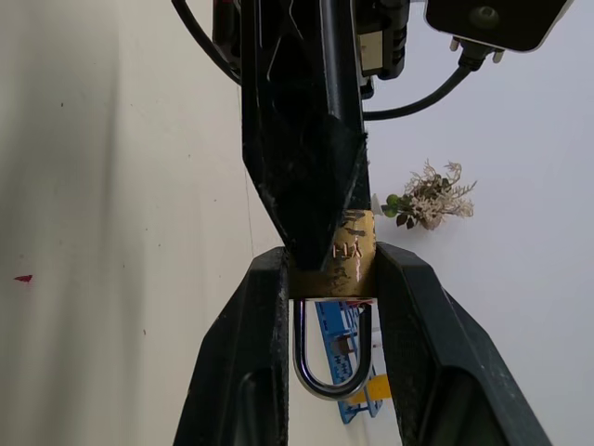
- depth from camera for point (23, 370)
Round it. Answer in a sentence.
- The depth of point (23, 370) is 0.12 meters.
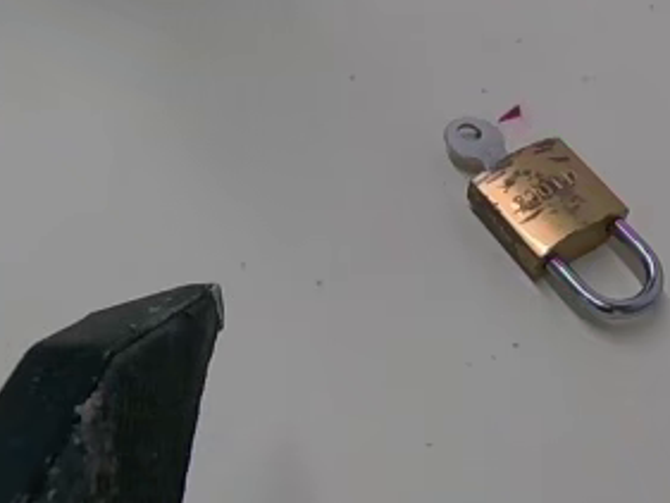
- depth from camera for the key at (473, 141)
Round it. Answer in a sentence.
- The depth of the key at (473, 141) is 0.19 meters.
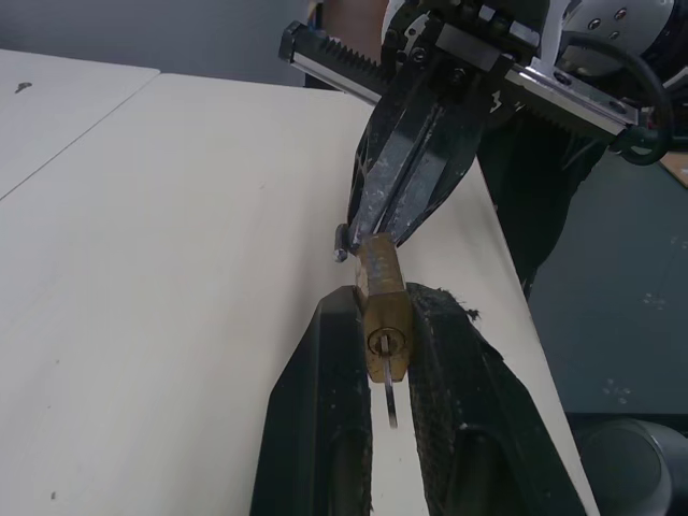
- depth from camera for the tiny gold-coloured brass padlock at (383, 306)
Round it. Answer in a sentence.
- The depth of the tiny gold-coloured brass padlock at (383, 306) is 0.09 meters.
